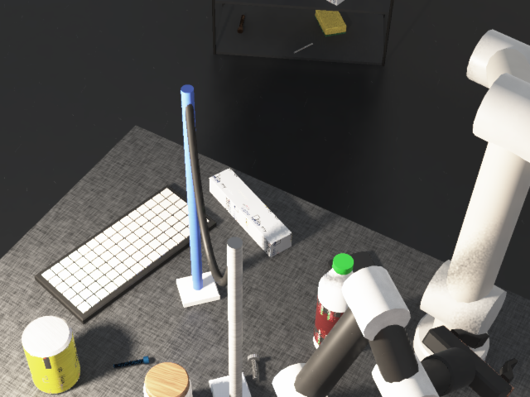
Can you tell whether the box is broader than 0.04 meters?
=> yes
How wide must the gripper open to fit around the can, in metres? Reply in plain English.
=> Maybe 0.07 meters.
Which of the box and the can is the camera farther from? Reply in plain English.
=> Farther: the box
